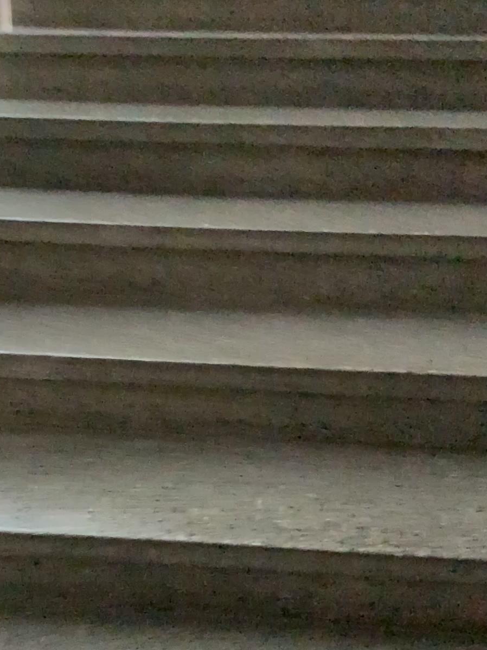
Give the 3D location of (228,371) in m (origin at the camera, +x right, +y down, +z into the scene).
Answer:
(-0.03, 0.08, 1.48)

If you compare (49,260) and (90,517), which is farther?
(49,260)

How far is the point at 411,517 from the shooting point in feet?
4.28

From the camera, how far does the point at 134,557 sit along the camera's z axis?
127 centimetres

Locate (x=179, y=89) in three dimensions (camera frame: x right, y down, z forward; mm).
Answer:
(-166, -604, 2270)

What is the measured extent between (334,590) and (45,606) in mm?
450

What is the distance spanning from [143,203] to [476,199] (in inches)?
28.0

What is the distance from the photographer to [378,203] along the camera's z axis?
186 cm

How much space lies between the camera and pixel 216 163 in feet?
6.59

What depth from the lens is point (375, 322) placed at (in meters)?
1.69

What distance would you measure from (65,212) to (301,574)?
0.92m

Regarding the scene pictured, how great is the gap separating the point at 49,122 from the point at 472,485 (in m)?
1.35

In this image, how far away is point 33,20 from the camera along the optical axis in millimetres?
2503

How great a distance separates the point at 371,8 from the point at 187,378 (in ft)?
4.48

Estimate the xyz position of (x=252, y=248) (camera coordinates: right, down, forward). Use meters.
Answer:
(0.02, -0.15, 1.71)

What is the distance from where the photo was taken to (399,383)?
57.4 inches

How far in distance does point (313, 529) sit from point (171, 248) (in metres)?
0.69

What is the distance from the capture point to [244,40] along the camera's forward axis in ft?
7.80

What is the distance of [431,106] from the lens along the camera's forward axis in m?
2.14
